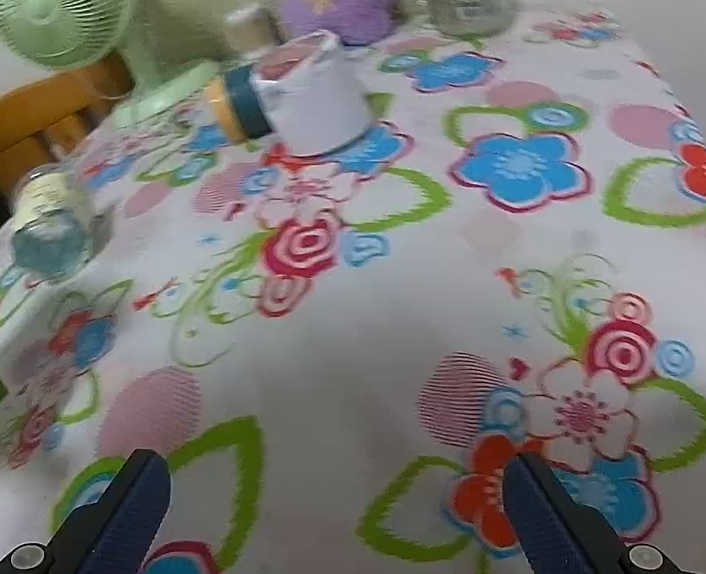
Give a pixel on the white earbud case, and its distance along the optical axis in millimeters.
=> No white earbud case in view
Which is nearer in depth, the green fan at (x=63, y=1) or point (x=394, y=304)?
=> Point (x=394, y=304)
